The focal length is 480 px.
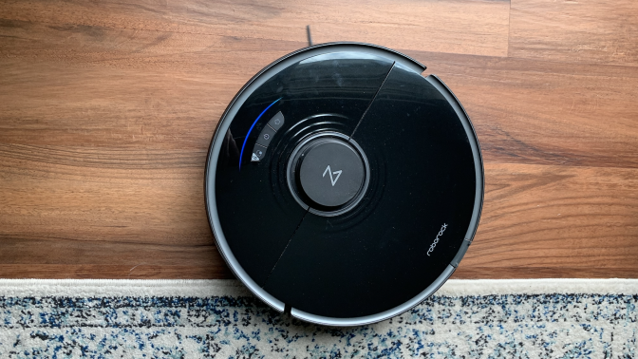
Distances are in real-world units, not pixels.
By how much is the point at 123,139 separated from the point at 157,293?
23 cm

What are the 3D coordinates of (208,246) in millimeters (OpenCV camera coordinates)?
(-166, 101, 716)

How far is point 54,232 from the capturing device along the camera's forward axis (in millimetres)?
699

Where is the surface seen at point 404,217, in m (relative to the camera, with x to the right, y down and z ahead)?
(0.12, 0.05, 0.68)

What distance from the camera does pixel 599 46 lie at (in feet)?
2.64

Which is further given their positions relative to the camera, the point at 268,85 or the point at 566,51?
the point at 566,51

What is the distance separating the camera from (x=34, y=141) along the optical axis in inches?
27.3

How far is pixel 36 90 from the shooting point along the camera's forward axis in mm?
691

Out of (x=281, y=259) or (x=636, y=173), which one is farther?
(x=636, y=173)

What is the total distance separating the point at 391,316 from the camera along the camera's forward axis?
684 mm

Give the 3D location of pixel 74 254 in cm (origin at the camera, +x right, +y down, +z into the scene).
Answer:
(-36, 11, 70)

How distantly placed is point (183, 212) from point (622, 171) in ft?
2.39

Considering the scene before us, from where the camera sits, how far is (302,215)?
66 cm

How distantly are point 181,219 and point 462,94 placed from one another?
0.48m

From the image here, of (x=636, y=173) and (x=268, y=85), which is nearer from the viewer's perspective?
(x=268, y=85)

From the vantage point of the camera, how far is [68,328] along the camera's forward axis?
27.7 inches

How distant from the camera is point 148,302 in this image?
71cm

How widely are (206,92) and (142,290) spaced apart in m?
0.31

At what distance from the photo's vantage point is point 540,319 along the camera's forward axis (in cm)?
78

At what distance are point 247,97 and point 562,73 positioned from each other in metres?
0.53

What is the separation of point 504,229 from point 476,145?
0.17 m
